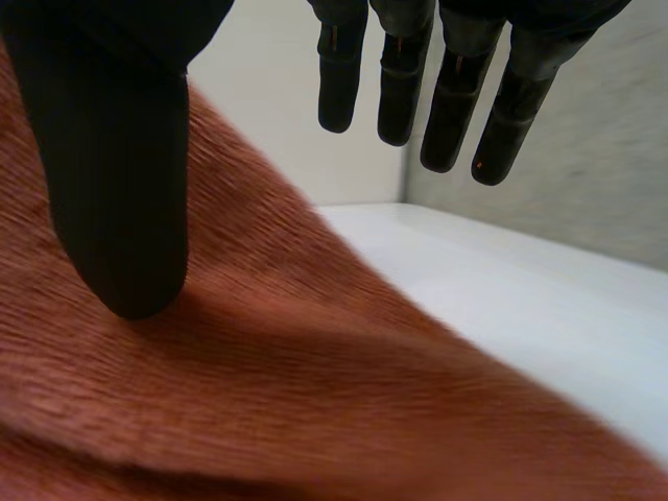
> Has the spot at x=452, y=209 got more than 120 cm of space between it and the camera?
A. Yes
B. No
B
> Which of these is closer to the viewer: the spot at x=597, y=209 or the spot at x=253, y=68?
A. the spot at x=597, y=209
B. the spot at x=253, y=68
A
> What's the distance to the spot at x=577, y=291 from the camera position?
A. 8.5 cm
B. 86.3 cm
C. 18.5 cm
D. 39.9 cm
D
